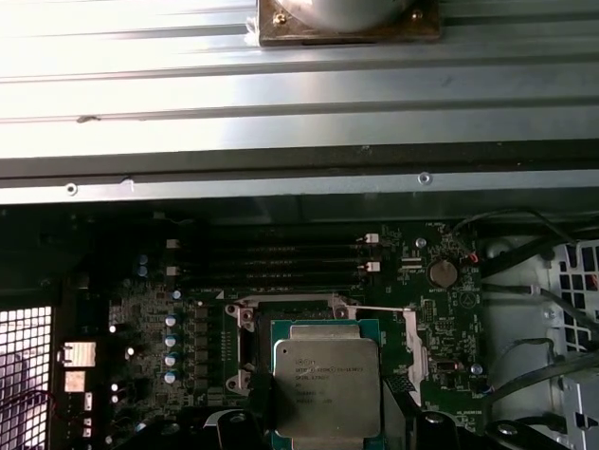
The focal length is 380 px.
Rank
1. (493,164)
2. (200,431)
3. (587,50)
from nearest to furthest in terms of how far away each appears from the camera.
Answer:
(200,431) → (493,164) → (587,50)

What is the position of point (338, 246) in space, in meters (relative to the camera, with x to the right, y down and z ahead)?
(0.030, 0.016, 0.287)

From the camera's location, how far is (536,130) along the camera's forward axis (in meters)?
0.311

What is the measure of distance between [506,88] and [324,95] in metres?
0.155

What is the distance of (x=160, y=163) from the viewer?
146mm

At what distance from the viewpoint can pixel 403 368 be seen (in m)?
0.275

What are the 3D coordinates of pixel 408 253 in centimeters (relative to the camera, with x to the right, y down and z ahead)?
(8.3, 2.2, 28.7)

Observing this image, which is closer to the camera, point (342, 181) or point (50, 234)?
point (342, 181)

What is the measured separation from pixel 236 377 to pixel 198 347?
0.036 meters

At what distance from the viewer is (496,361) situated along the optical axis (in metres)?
0.285

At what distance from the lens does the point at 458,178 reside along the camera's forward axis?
0.142 meters

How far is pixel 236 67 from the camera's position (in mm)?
330

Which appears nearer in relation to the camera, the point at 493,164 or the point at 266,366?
the point at 493,164

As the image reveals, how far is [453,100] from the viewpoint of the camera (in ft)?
1.042

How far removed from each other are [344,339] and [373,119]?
0.725ft

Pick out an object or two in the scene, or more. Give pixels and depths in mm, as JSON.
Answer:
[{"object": "cpu", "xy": [327, 387], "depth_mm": 143}]

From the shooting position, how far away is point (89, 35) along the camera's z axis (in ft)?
1.117

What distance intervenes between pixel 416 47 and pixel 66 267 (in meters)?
0.322
